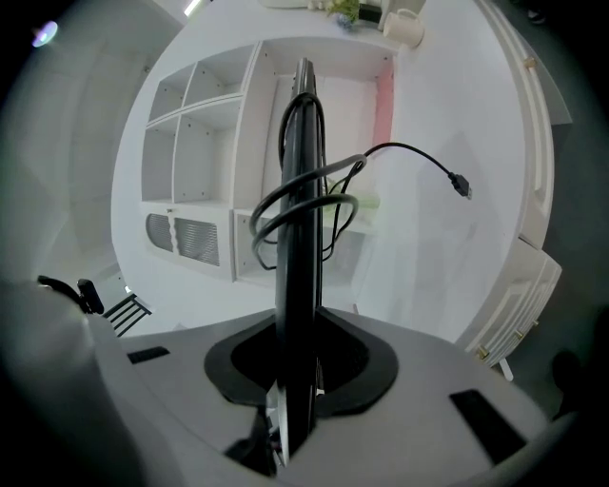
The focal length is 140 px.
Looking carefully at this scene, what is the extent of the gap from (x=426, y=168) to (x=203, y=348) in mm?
417

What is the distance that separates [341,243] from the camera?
2.223ft

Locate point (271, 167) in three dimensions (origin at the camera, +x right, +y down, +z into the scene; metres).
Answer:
(-0.143, -0.306, 0.554)

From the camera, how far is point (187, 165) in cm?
47.6

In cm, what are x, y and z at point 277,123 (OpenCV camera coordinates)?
(-11.7, -48.1, 48.5)

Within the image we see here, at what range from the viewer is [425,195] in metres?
0.245

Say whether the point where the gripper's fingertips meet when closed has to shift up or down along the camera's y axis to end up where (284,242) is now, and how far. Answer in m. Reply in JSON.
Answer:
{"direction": "up", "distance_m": 0.053}

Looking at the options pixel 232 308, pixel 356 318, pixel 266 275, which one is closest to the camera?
pixel 356 318

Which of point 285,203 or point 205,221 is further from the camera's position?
point 205,221

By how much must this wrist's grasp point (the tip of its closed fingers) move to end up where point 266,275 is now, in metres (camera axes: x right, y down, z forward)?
(-0.166, 0.098, 0.509)

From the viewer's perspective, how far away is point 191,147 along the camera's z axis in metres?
0.460

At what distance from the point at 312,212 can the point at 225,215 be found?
0.484 m

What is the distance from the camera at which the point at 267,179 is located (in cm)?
57.1

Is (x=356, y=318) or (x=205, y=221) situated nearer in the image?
(x=356, y=318)

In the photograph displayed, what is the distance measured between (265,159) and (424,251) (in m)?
0.622

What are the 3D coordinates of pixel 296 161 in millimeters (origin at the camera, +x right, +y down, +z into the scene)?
(-6, -53, 87)

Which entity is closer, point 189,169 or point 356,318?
point 356,318

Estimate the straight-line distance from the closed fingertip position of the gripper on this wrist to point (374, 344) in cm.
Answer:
6.4

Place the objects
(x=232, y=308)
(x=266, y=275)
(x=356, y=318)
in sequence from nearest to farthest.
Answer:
(x=356, y=318) → (x=232, y=308) → (x=266, y=275)

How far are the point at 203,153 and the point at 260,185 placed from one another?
1.107 feet

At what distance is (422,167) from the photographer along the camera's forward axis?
254 millimetres

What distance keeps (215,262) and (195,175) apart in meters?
0.409

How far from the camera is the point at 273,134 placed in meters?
0.505

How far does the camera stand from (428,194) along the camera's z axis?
235mm

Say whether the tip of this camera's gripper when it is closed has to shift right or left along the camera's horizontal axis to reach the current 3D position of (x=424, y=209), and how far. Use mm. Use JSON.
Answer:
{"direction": "right", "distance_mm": 255}

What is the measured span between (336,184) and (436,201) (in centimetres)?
38.0

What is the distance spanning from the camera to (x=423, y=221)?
0.247 m
